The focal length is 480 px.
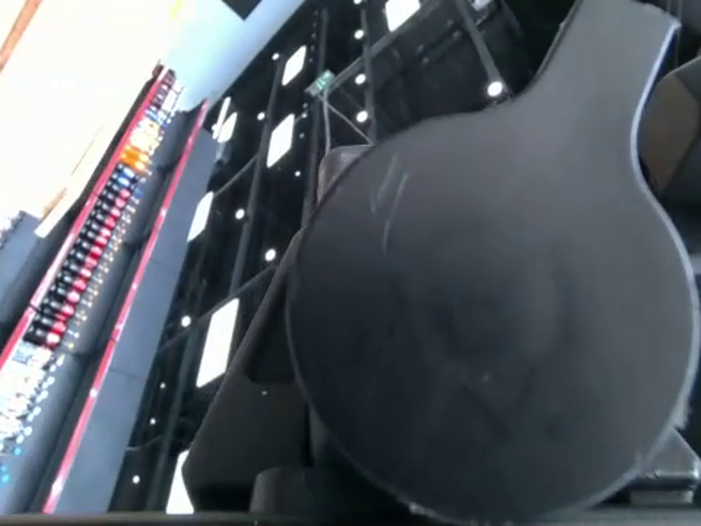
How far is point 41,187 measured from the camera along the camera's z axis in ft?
2.887

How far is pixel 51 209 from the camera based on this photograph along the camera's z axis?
908 millimetres

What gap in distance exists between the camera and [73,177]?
2.906ft

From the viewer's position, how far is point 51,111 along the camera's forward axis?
38.46 inches
